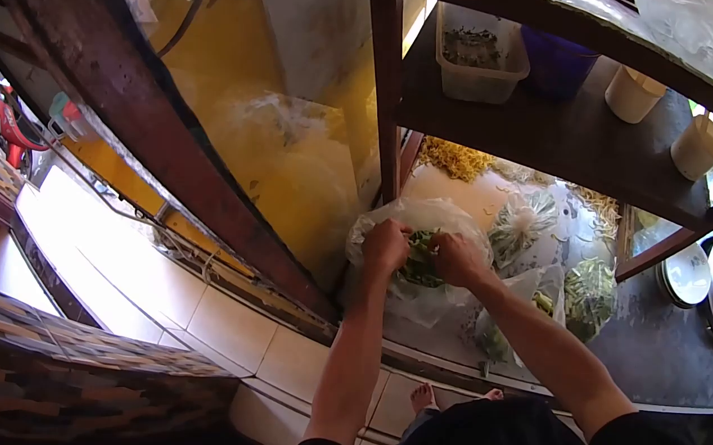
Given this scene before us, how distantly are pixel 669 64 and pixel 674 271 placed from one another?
59.3cm

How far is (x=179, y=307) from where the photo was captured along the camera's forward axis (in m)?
1.49

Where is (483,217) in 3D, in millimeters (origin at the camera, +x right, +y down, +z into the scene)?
(255, -8, 669)

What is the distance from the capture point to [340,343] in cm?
41.7

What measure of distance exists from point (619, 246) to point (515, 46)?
0.51 metres

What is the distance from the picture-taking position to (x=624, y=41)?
7.62 inches

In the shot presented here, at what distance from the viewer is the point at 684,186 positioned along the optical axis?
335 mm

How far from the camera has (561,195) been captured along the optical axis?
0.67 m

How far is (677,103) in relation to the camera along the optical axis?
0.40m

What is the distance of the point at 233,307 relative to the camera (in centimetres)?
147.1

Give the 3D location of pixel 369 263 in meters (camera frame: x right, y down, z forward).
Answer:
(0.019, 0.061, 0.517)

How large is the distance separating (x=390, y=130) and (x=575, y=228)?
0.47 m

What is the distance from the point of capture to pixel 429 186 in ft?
2.35

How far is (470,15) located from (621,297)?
0.64 m

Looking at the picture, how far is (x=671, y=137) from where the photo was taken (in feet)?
1.22

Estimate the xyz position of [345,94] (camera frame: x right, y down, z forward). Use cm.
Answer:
(-1.8, -17.5, 45.3)
